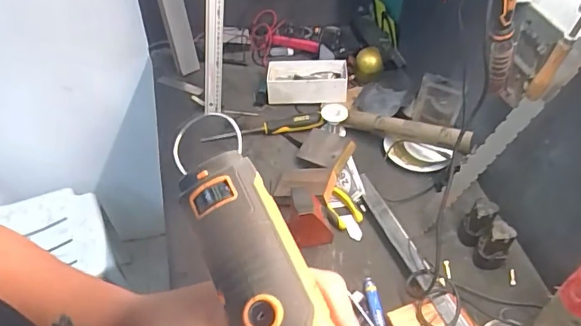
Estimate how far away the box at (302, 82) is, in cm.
106.6
